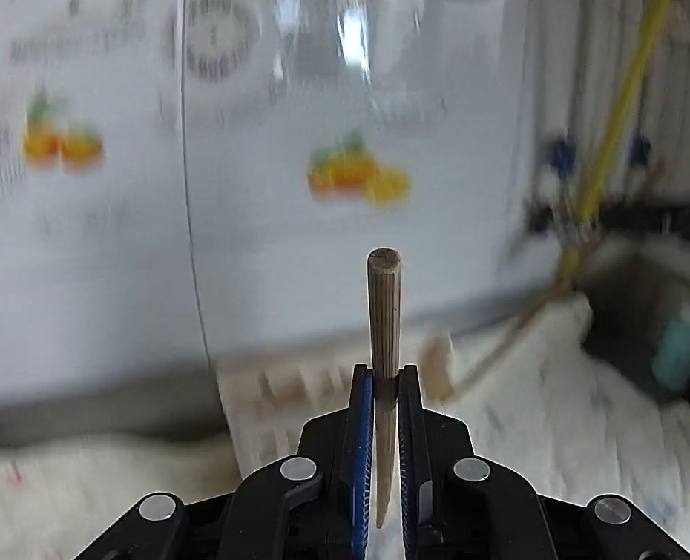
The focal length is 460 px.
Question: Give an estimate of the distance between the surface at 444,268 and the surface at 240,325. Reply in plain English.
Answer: The distance is about 21.8 cm.

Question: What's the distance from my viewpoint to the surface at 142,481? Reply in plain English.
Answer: Somewhere near 36.9 cm.

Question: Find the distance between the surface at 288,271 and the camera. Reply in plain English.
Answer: I'd say 39.9 cm.

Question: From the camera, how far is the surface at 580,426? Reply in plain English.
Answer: Somewhere near 46.2 cm.

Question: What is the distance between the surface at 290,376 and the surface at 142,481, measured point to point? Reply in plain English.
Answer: They're about 18.4 cm apart.

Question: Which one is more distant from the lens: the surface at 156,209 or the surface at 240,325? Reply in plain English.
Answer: The surface at 240,325 is deeper.

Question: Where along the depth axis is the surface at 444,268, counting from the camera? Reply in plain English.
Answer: The surface at 444,268 sits about 47.5 cm away.

